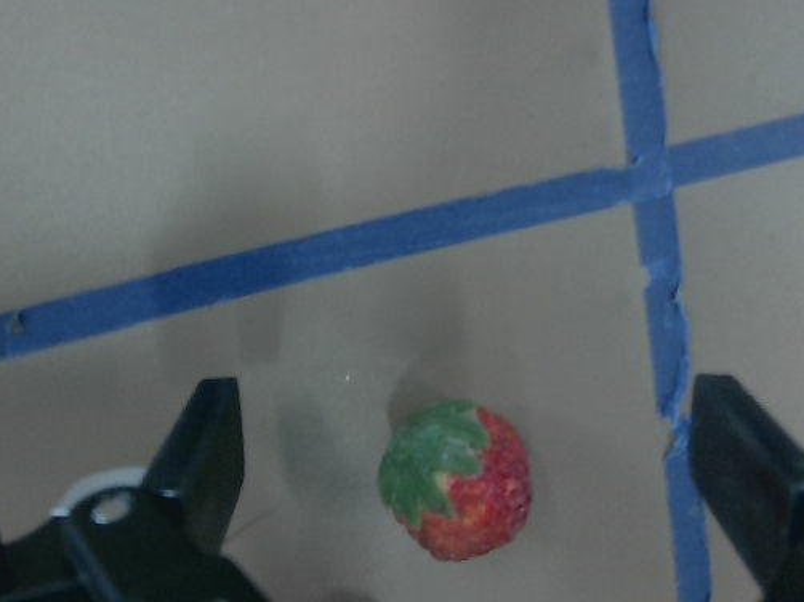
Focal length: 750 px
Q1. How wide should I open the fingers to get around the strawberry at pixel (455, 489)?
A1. 1.2 in

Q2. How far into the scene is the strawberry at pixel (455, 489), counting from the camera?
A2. 5.7 in

